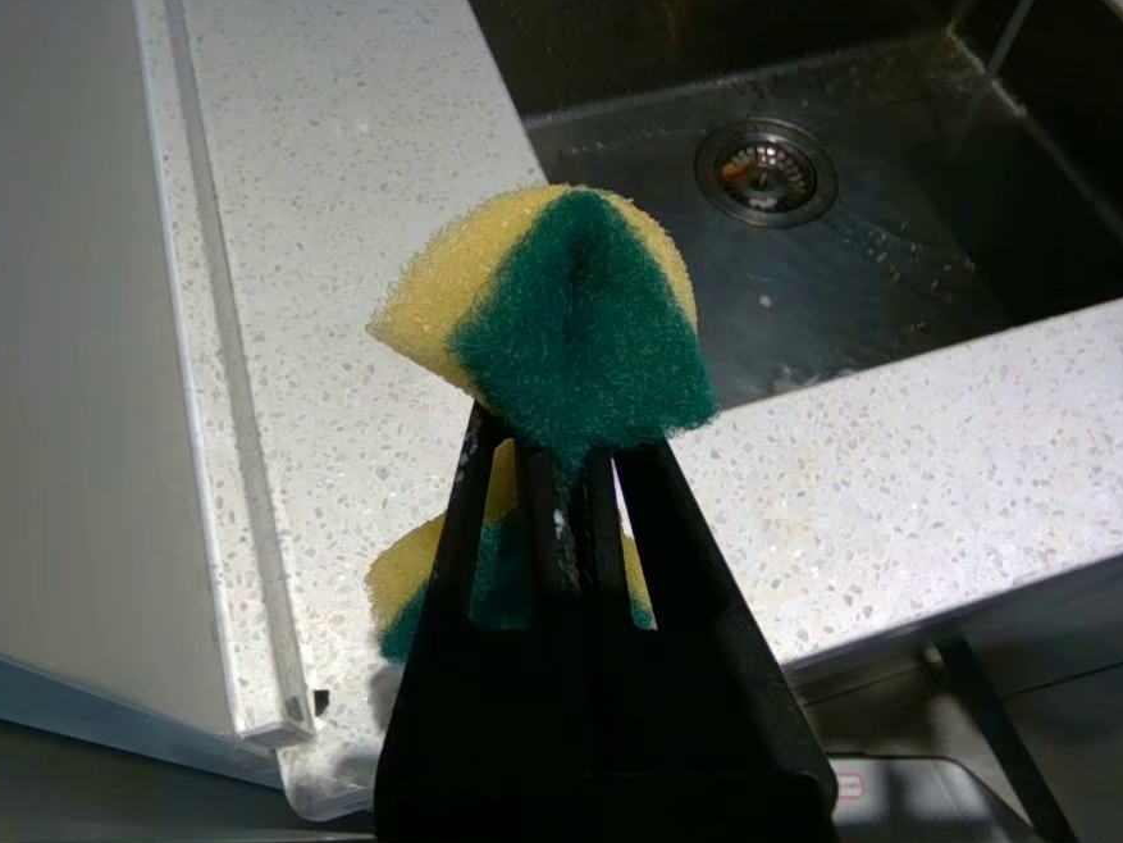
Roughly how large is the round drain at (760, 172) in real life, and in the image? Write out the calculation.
True span ≈ 11.7 cm
Opposite edges: (695, 172), (834, 172)
Span in pixels = 834 - 695 = 139 px
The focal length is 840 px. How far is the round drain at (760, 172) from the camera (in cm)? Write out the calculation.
Distance = focal length × true span / span in pixels = 840 × 11.7 / 139 = 70.7 cm
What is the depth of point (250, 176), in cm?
41.0
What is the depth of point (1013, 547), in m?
0.306
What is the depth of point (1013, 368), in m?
0.342
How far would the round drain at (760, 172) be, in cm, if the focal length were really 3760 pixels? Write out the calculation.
Distance = focal length × true span / span in pixels = 3760 × 11.7 / 139 = 316.5 cm
